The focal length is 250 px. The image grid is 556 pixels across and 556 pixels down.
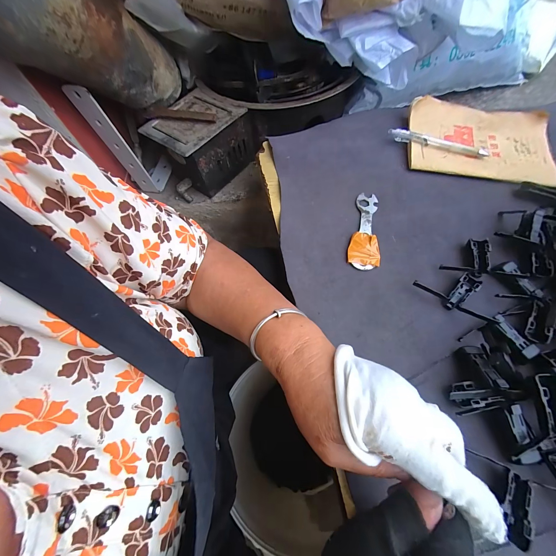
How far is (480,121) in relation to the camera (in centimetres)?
41.7

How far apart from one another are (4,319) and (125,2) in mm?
380

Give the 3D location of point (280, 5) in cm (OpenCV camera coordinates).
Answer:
(0.4, -40.9, 38.2)

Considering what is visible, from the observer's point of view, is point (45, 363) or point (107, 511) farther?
point (107, 511)

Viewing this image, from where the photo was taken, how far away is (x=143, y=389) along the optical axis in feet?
0.644

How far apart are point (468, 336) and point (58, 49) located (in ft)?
1.669

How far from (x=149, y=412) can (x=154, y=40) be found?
50.1cm

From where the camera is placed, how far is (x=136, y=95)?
0.379 metres

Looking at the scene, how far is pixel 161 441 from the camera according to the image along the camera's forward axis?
8.04 inches

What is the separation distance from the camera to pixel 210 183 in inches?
18.97

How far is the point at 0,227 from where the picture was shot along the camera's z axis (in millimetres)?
123

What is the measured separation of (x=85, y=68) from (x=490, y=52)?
718mm

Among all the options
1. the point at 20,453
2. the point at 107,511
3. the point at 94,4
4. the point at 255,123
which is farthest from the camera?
the point at 255,123

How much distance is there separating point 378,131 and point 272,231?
26.7 cm

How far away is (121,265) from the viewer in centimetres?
19.4

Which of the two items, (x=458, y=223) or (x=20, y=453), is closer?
(x=20, y=453)

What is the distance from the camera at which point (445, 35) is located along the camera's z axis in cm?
43.5

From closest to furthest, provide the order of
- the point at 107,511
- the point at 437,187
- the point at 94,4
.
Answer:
the point at 107,511
the point at 94,4
the point at 437,187

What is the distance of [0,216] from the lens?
0.405ft

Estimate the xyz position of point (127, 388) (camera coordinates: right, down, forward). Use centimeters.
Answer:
(-10.9, 8.0, 18.5)

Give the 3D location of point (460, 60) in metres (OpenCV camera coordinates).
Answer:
(0.358, -0.427, 0.499)

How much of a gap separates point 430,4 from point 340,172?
30.3cm
